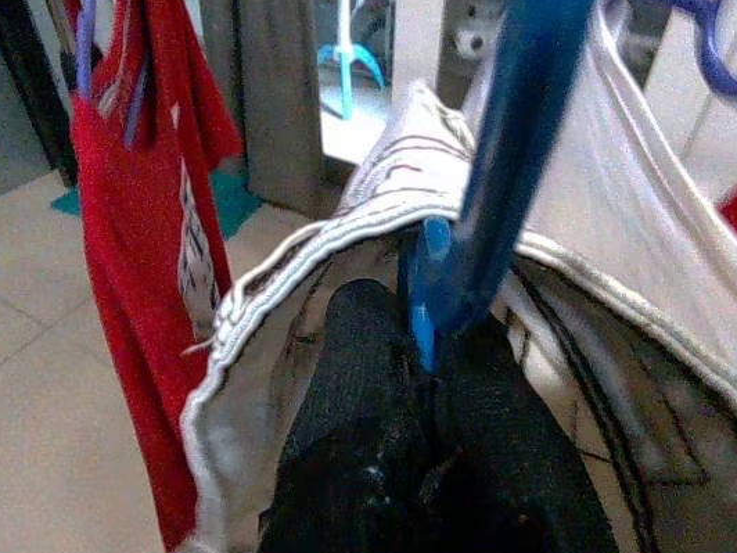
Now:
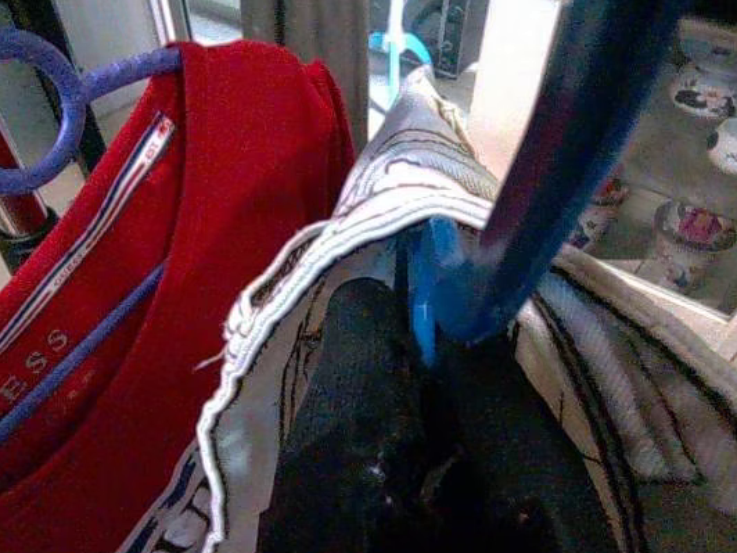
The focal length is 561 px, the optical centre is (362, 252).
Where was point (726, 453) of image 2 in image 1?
on the gripper
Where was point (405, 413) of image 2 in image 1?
on the gripper
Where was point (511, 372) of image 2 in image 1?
on the gripper
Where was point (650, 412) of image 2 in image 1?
on the gripper
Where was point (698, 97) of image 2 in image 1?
hidden
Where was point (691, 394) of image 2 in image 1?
on the gripper
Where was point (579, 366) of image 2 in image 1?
on the gripper
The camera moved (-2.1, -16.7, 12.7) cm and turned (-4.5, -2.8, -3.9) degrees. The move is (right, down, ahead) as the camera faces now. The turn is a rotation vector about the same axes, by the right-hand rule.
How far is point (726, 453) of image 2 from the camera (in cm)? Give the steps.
Match in image 1: it moves with the camera, so can't triangulate
Estimated depth ≈ 7.4 cm
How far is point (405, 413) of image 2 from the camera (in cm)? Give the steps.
Match in image 1: it moves with the camera, so can't triangulate
Estimated depth ≈ 6.2 cm
